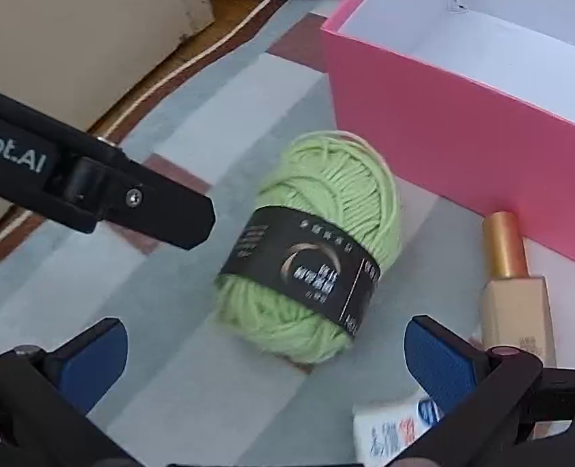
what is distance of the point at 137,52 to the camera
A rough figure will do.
41cm.
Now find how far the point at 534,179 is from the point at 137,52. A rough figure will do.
34cm.
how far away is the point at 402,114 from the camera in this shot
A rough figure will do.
28cm.
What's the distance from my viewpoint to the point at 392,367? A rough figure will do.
27cm.
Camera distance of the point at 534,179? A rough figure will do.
25cm.
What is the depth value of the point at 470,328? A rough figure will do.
27cm.
